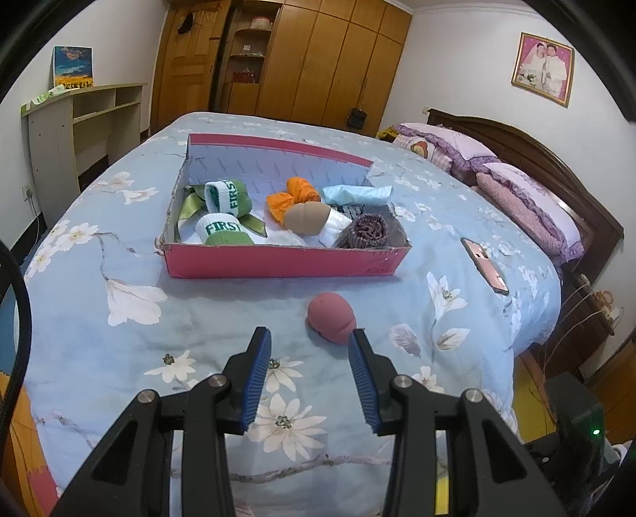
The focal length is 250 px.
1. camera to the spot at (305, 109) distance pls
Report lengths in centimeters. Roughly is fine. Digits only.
245
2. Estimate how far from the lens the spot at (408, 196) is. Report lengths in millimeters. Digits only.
588
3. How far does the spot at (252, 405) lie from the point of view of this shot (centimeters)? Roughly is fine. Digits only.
8
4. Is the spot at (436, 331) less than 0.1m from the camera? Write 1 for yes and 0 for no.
0
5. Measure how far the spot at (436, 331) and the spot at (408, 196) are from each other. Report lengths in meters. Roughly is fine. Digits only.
0.44
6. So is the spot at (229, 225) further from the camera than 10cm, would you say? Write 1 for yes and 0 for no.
1
